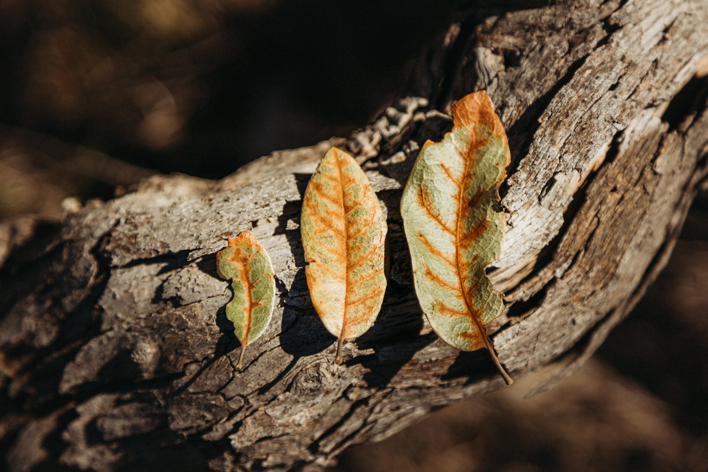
For my lab report, what is the width of the dried leaf located at (458,225)? Use meters. Roughly is fine. Digits only.
0.02
Where along the depth axis is the leaf stem located at (495,358), counting from the camera? Use meters. Roughly is fine. Digits only.
0.09
Distance, the dried leaf located at (458,225) to the leaf stem located at (495,358)? Use meters. Roughly is fine. Digits only.
0.03
